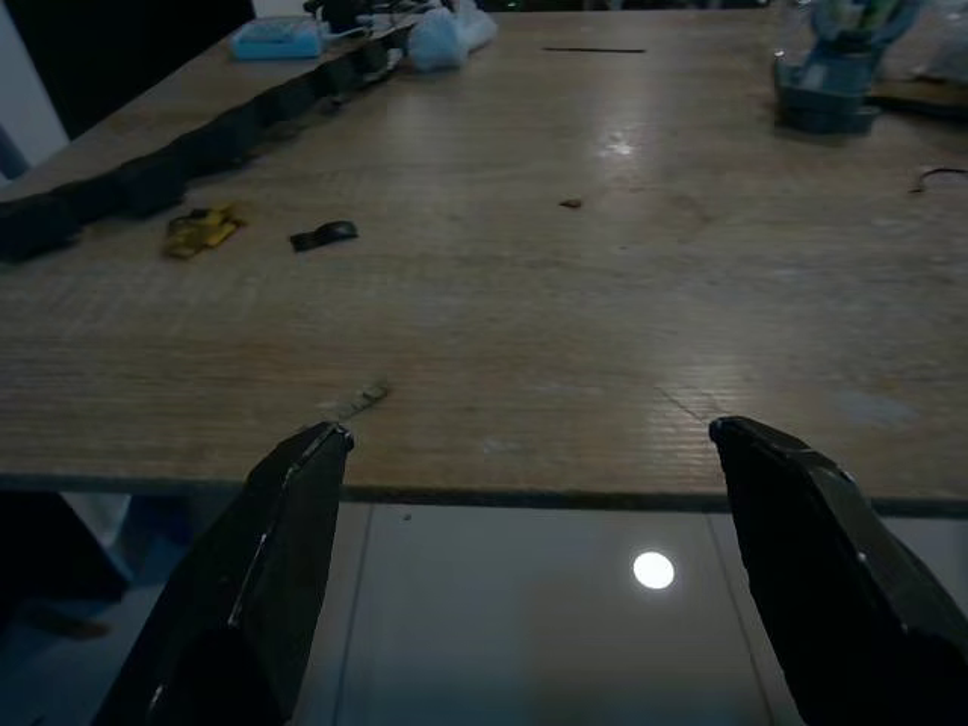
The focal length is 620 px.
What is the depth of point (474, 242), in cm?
33.4
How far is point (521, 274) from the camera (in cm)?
30.9
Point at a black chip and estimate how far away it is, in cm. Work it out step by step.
Pixel: (321, 238)
Endpoints: (290, 244), (356, 226)
Size in pixels = √((356 − 290)² + (244 − 226)²) = 68 px
Real size ≈ 3.7 cm
Depth = focal length × real size ÷ size in pixels = 620 × 3.7 ÷ 68 = 33.7 cm
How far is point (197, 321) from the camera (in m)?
0.285
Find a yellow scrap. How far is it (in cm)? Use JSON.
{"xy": [198, 229], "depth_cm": 34.6}
